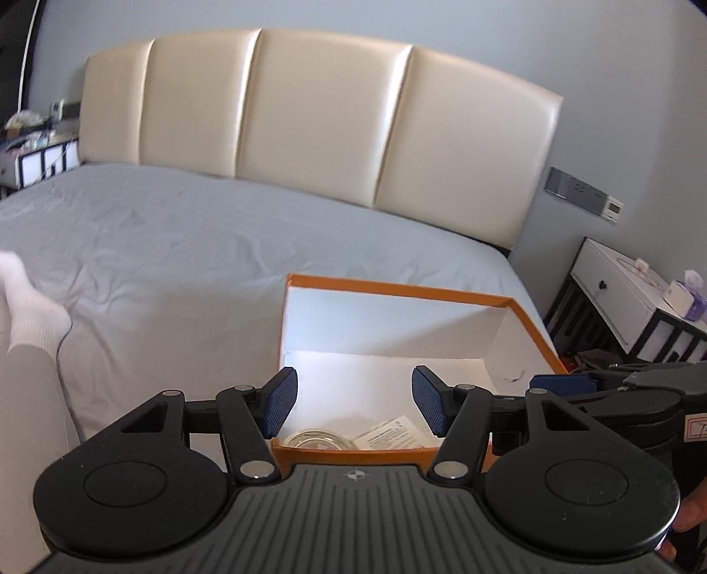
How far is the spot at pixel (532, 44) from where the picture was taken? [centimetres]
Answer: ~65.5 cm.
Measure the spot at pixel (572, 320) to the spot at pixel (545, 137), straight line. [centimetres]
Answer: ~67.8 cm.
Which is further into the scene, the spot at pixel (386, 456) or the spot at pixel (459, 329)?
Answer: The spot at pixel (459, 329).
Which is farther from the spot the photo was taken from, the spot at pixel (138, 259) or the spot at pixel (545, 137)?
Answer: The spot at pixel (545, 137).
